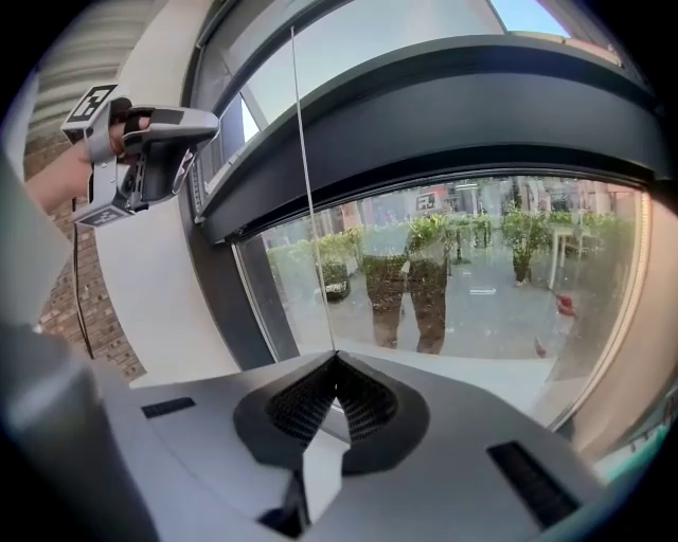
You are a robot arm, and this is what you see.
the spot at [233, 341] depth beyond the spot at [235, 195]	20.2 centimeters
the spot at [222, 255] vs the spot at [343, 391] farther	the spot at [222, 255]
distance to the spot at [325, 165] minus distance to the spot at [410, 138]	4.1 centimeters
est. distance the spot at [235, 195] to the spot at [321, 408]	29.3 centimeters
